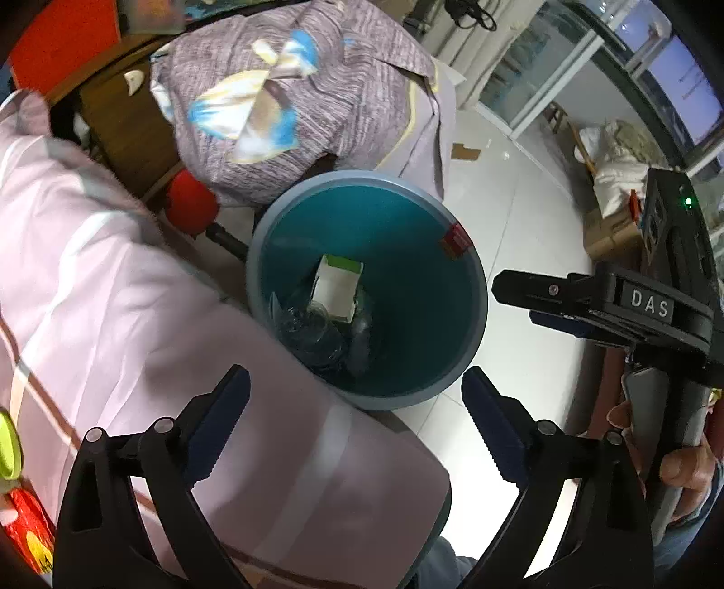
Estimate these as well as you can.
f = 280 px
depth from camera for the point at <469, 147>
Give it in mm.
Approximately 1041 millimeters.
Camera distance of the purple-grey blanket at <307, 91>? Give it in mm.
Around 208 millimeters.
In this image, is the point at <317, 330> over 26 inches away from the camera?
no
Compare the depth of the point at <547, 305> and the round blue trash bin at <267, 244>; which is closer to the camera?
The point at <547, 305>, by the look of it.
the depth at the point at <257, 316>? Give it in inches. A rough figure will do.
Its depth is about 8 inches.
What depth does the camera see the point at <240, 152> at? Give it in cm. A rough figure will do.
21 centimeters, roughly.
